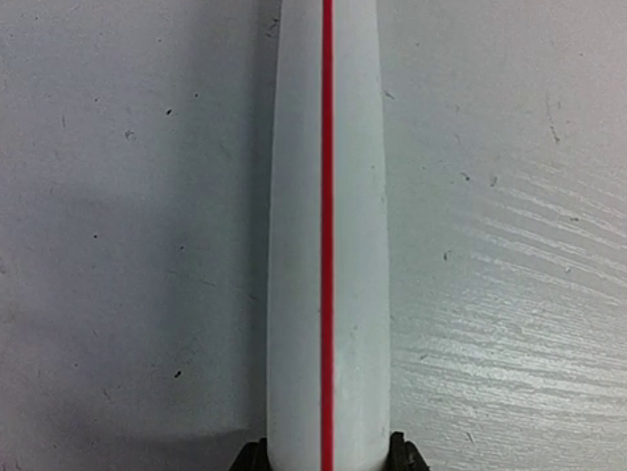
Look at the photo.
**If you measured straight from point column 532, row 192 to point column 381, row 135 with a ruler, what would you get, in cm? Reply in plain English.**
Just about 4.2 cm.

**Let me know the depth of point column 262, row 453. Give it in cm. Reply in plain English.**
Close to 8.4 cm.

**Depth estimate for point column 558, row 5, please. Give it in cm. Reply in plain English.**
12.2 cm.

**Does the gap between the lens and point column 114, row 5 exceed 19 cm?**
no

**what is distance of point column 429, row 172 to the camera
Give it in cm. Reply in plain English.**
Around 11.0 cm.

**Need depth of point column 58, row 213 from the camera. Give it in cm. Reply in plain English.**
Depth: 11.2 cm.

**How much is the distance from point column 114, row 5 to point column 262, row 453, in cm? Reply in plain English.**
Just about 14.0 cm.

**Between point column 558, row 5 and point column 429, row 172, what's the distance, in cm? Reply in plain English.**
8.1 cm or so.

